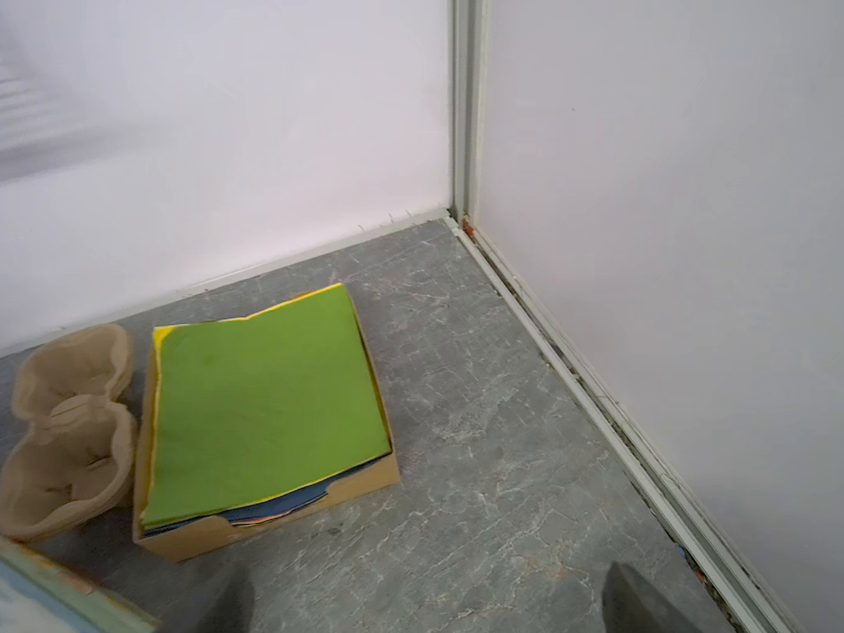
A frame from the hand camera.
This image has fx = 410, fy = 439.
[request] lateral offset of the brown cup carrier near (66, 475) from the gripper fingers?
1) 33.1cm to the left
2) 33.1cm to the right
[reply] 1) 33.1cm to the left
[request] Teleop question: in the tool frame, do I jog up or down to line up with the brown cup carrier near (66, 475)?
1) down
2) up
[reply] 1) down
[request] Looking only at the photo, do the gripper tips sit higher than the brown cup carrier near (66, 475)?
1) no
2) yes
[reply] 1) no
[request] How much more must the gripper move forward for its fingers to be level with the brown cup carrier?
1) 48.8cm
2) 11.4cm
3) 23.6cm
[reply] 3) 23.6cm
